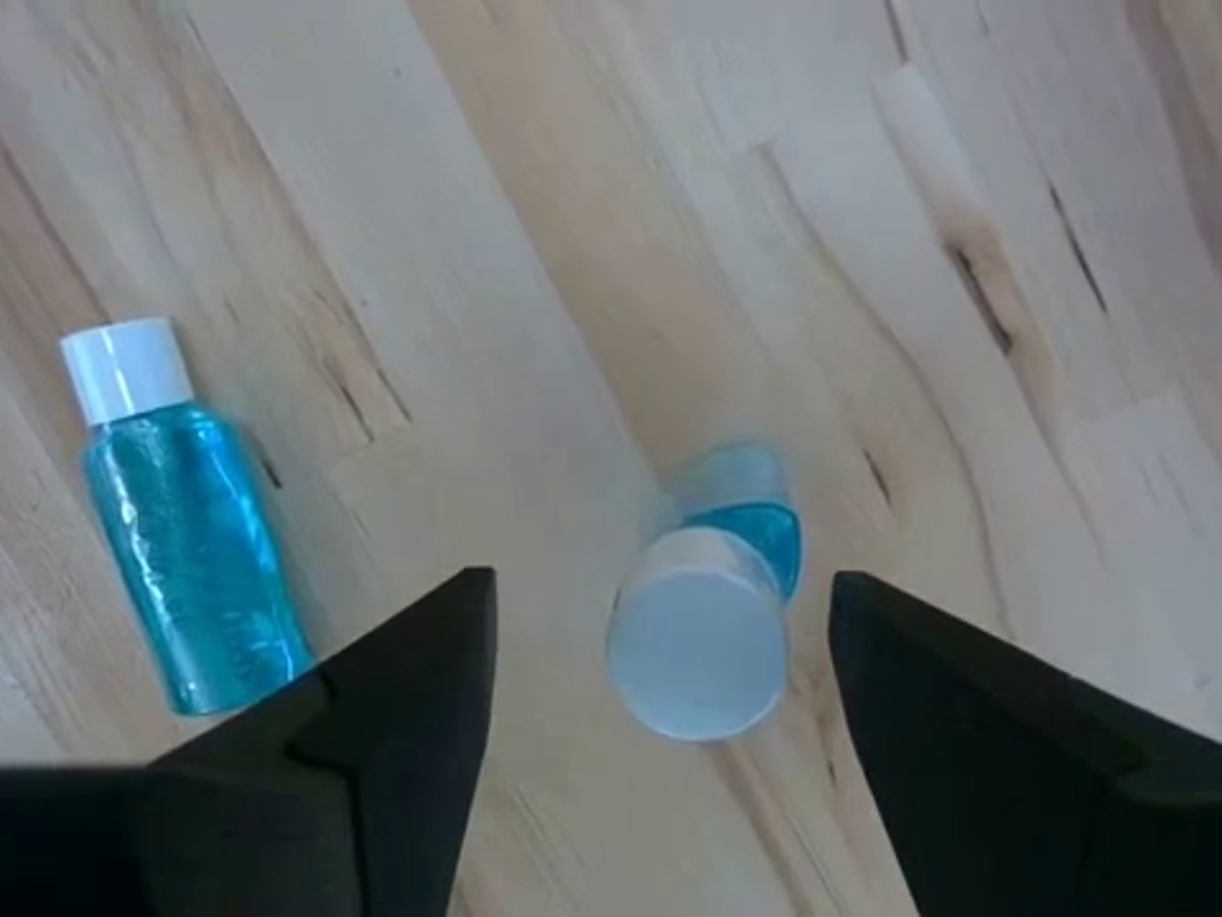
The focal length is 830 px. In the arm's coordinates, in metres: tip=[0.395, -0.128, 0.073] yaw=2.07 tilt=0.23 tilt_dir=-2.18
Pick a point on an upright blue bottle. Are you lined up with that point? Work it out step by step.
Upright blue bottle: at (701, 625)
Where the gripper would land: (665, 602)
Offset right in the picture ≈ 0.005 m
Offset up in the picture ≈ 0.001 m
Picture right, in the arm's axes = (cos(yaw), sin(yaw)) = (cos(2.07), sin(2.07)) = (-0.479, 0.878)
Picture up, in the arm's axes = (-sin(yaw), cos(yaw)) = (-0.878, -0.479)
Move = offset right * picture right + offset up * picture up = 0.005 * (-0.479, 0.878) + 0.001 * (-0.878, -0.479) = (-0.003, 0.004) m
Target = tip + move = (0.395, -0.128) + (-0.003, 0.004) = (0.392, -0.124) m
Distance to move = sqrt((-0.003)^2 + 0.004^2) = 0.005 m
Lined up (within 0.02 m)? 0.005 < 0.02, so yes
